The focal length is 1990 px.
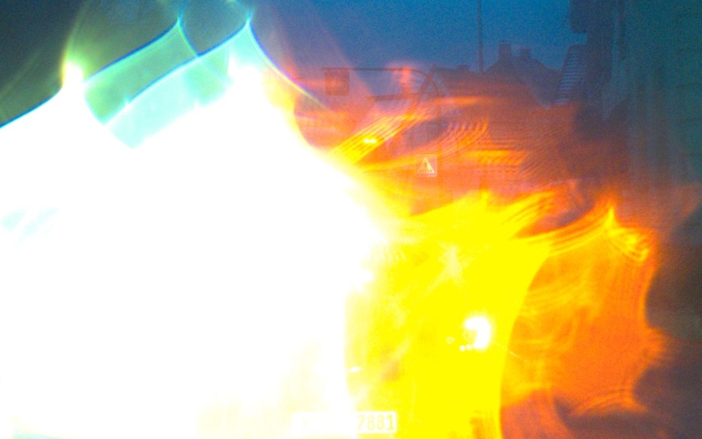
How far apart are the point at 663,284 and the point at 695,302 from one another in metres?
4.47

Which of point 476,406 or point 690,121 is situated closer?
point 476,406

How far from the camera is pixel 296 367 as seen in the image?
382 inches

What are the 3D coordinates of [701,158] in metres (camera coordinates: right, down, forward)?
(3.82, -0.66, 21.73)

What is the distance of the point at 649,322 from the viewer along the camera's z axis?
76.9 feet

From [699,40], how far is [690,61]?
1099 mm

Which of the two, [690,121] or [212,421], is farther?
[690,121]

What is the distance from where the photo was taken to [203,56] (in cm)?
5387

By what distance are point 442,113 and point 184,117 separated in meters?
13.3

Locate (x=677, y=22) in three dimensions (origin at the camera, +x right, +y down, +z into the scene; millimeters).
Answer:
(3898, -2334, 23813)

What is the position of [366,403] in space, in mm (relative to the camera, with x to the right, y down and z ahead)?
(75, 882, 9611)

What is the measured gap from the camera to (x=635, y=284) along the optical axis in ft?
80.3

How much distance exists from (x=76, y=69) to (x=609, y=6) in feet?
64.5

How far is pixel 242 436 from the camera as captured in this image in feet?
31.7

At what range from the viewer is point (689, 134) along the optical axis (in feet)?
75.6

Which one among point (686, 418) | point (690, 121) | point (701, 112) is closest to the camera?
point (686, 418)

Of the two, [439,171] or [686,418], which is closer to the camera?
[686,418]

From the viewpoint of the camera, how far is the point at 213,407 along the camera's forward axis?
9.65m

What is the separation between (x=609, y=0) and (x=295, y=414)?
95.6 ft

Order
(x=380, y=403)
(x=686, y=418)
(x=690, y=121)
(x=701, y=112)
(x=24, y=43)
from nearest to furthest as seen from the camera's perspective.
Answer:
(x=380, y=403) → (x=686, y=418) → (x=701, y=112) → (x=690, y=121) → (x=24, y=43)

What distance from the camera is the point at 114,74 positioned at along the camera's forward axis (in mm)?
53001

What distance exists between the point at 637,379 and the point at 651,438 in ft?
12.6

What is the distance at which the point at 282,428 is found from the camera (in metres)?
9.62
